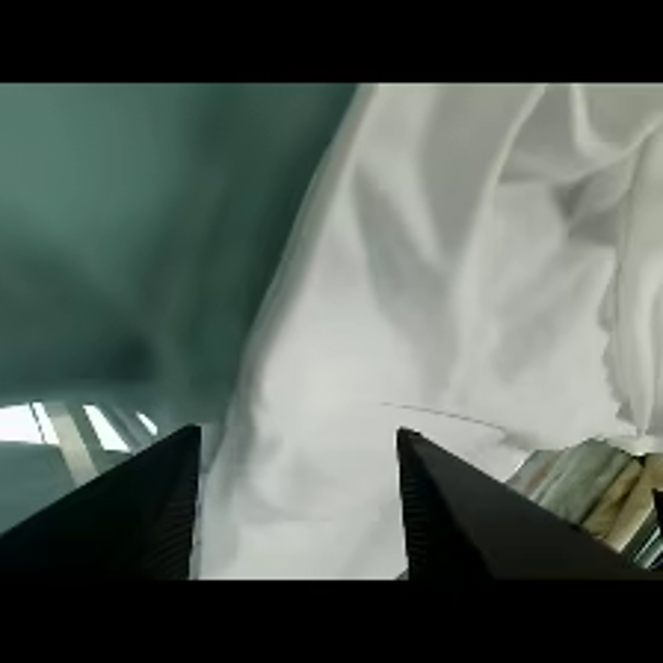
Where along the depth axis is the surface at (356, 143), counting from the camera in cm? Leave out the unit. -> 17.8
Where along the depth axis is the surface at (190, 232), counting from the camera in cm? Leave out the unit. -> 16.0
Where along the depth axis is the surface at (69, 315), counting from the camera in cm? Leave out the unit. -> 15.0
Where along the depth axis is the surface at (220, 318), counting from the camera in cm? Leave out the unit. -> 18.2
Where along the depth axis is the surface at (643, 113), counting from the camera in cm? Leave out the unit. -> 27.5
Where along the depth axis is the surface at (66, 424), counting from the camera in cm? Leave out the unit. -> 16.7
Work out how far the surface at (258, 264) is from the camera's viewpoint. Measure in cm. Leave out the unit. -> 18.1
